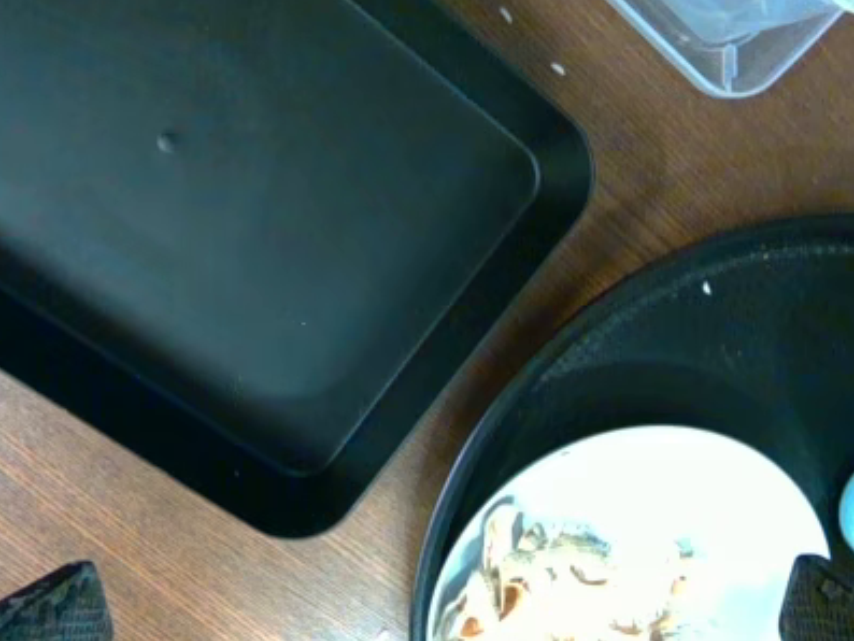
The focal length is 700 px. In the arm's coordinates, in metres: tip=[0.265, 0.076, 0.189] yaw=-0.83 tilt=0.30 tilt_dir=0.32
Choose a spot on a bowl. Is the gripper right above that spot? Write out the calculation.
Bowl: at (652, 487)
Where the gripper would land: (392, 342)
Gap right in the picture ≈ 0.116 m
Gap up in the picture ≈ -0.066 m
Picture right, in the arm's axes = (cos(yaw), sin(yaw)) = (cos(-0.83), sin(-0.83)) = (0.675, -0.738)
Picture up, in the arm's axes = (-sin(yaw), cos(yaw)) = (0.738, 0.675)
Move = gap right * picture right + gap up * picture up = 0.116 * (0.675, -0.738) + (-0.066) * (0.738, 0.675) = (0.030, -0.130) m
Target = tip + move = (0.265, 0.076) + (0.030, -0.130) = (0.295, -0.054) m
Length of the move = sqrt(0.030^2 + (-0.130)^2) = 0.133 m
Lined up (within 0.02 m)? 0.133 >= 0.02, so no
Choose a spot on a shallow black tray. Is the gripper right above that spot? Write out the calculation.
Shallow black tray: at (222, 188)
Where the gripper would land: (392, 342)
Gap right in the picture ≈ -0.065 m
Gap up in the picture ≈ 0.062 m
Picture right, in the arm's axes = (cos(yaw), sin(yaw)) = (cos(-0.83), sin(-0.83)) = (0.675, -0.738)
Picture up, in the arm's axes = (-sin(yaw), cos(yaw)) = (0.738, 0.675)
Move = gap right * picture right + gap up * picture up = -0.065 * (0.675, -0.738) + 0.062 * (0.738, 0.675) = (0.002, 0.090) m
Target = tip + move = (0.265, 0.076) + (0.002, 0.090) = (0.267, 0.166) m
Length of the move = sqrt(0.002^2 + 0.090^2) = 0.090 m
Lined up (within 0.02 m)? 0.090 >= 0.02, so no
